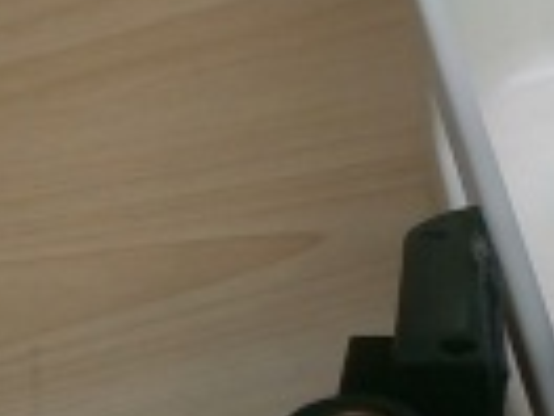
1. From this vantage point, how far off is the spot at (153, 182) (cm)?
22.0 cm
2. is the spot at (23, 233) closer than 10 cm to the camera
no
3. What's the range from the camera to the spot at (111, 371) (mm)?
196 mm
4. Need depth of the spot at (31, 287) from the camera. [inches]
8.3 in
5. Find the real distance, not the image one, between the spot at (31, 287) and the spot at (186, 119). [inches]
2.1 in
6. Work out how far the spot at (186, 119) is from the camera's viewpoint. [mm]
228 mm
